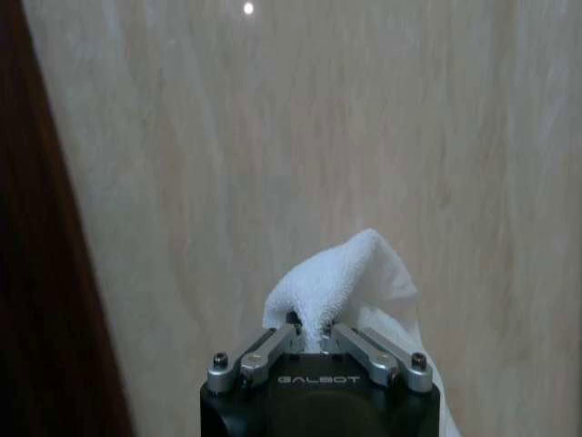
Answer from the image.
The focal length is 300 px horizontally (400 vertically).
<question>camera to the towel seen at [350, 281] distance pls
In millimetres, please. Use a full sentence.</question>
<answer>From where the picture was taken, the towel seen at [350, 281] is about 195 millimetres away.</answer>
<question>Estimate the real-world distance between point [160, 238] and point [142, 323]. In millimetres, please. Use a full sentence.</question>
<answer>Point [160, 238] and point [142, 323] are 70 millimetres apart.</answer>
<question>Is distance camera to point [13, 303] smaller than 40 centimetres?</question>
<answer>yes</answer>
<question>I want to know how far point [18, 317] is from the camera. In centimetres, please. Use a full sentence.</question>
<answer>Looking through the camera, point [18, 317] is about 24.4 centimetres away.</answer>
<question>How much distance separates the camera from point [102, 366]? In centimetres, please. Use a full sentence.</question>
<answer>Seen from the camera, point [102, 366] lies at a depth of 28.7 centimetres.</answer>
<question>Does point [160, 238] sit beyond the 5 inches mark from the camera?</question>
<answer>yes</answer>
